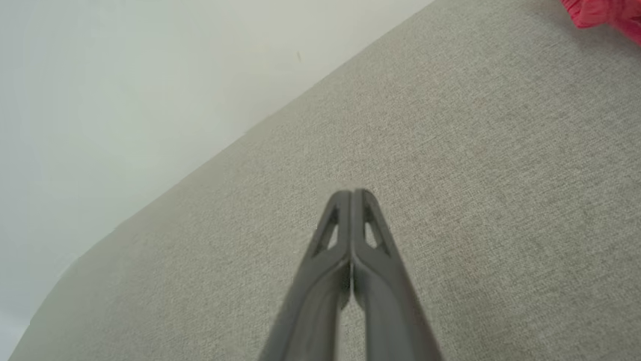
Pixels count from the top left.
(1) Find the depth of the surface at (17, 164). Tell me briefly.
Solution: It's about 763 mm away.
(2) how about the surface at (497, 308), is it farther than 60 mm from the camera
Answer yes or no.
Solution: yes
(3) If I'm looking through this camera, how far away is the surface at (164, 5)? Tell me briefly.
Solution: It's 585 mm away.
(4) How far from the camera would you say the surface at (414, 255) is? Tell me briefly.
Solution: Looks like 187 mm.
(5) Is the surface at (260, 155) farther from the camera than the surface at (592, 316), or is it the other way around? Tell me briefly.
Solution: The surface at (260, 155).
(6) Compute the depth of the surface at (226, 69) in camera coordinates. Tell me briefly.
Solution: That's 640 mm.
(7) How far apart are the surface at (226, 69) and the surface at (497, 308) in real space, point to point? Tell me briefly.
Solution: Looks like 594 mm.
